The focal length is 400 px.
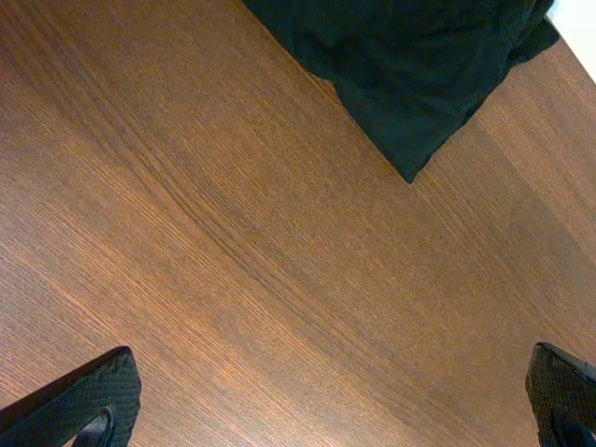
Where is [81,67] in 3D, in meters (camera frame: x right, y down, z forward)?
(-0.171, -0.124, 0.336)

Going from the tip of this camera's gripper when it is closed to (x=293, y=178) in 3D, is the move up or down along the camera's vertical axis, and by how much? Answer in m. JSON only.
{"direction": "up", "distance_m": 0.075}

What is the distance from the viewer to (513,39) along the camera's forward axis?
0.346 meters

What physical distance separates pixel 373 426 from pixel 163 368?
204 mm

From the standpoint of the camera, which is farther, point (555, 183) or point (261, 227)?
point (555, 183)

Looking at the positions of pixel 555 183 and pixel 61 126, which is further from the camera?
pixel 555 183

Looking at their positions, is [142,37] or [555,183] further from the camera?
[555,183]

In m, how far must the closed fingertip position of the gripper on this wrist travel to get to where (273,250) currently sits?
0.272

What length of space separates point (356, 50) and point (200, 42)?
134 millimetres

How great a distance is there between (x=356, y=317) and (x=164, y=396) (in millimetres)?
180

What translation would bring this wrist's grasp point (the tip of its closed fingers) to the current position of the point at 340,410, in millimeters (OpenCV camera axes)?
(33, 143, 283)

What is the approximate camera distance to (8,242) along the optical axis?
0.328 m

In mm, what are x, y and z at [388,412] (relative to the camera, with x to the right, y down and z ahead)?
(89, 186, 387)

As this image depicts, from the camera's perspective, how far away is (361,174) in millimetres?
380

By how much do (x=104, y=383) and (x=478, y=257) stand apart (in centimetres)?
39.2

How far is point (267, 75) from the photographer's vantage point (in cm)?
36.3

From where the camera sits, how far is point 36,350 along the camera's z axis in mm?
332

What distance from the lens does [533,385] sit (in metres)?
0.089

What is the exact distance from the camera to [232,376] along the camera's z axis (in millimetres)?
360

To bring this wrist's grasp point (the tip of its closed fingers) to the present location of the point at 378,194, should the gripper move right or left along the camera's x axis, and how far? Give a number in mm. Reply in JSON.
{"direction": "right", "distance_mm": 69}

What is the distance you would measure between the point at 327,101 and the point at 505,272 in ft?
0.849

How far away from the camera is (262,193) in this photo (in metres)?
0.363

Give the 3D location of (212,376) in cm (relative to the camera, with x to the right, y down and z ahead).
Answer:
(-7.3, 13.3, 35.6)

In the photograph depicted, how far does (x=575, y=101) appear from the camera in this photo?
42.5cm

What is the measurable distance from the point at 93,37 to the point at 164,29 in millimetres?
54
